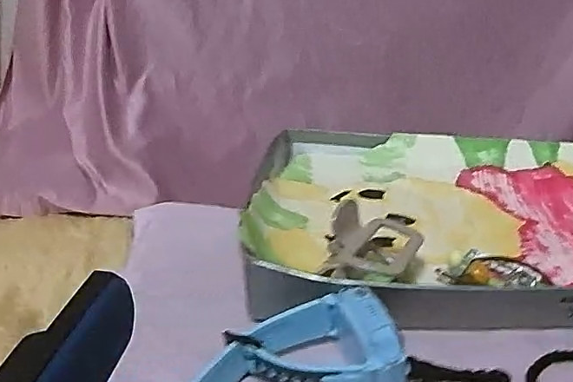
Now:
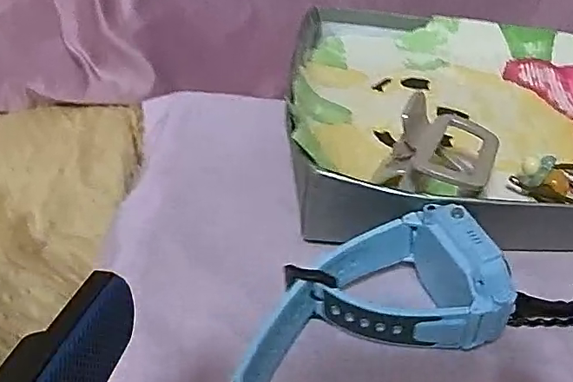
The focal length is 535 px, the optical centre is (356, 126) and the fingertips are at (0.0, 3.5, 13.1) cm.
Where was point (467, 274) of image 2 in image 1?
[363, 339]
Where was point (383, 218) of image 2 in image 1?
[305, 298]
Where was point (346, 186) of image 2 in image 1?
[277, 274]
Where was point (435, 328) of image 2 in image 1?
out of view
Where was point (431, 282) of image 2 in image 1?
[348, 351]
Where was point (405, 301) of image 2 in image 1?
[317, 362]
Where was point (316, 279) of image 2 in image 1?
[246, 342]
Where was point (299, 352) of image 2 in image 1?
out of view
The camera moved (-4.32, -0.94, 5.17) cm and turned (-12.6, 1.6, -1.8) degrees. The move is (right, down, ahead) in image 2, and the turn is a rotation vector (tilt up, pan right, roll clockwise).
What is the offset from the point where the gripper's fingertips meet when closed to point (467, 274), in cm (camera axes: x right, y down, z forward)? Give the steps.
Same point in image 1: (363, 339)
Lens distortion: significant, but it mostly cancels in the depth
Corrected for the turn = (363, 339) rotated by (12.6, -1.6, 1.8) degrees = (344, 212)
Disparity in x = 344 - 467 = -123 px
Pixels from centre = 344 - 356 = -12 px
Depth = (focal length × move right - pixels from centre × move ahead) / disparity = (535 × (-4.32) - (-12) × 5.17) / (-123) = (-2311.2 - (-62.04)) / (-123) = -2249.16 / (-123) = 18.3 cm
Right of the camera ≈ 4.0 cm
Down from the camera ≈ 5.3 cm
From the fingertips = (right, down, depth) - fingertips = (4.0, 5.3, 18.3) - (0.0, 3.5, 13.1) = (4.0, 1.8, 5.2) cm
Between the fingers? no
